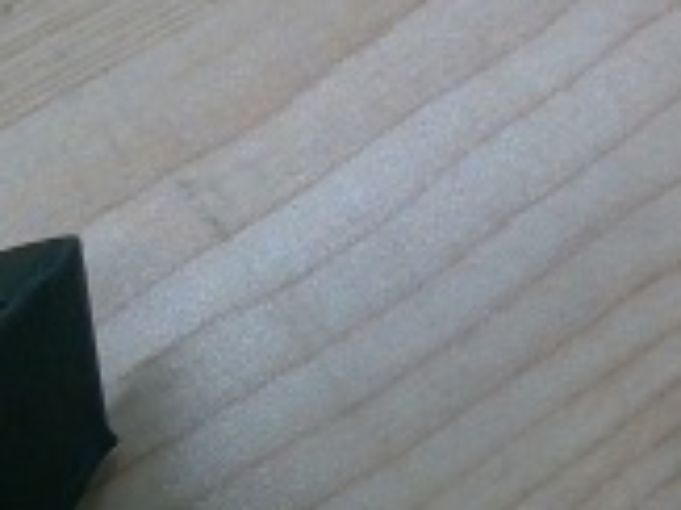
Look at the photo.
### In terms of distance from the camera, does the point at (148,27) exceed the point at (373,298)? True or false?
True

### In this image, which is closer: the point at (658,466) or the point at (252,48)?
The point at (658,466)

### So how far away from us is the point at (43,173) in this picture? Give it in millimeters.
120 millimetres

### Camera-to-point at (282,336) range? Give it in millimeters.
107 millimetres

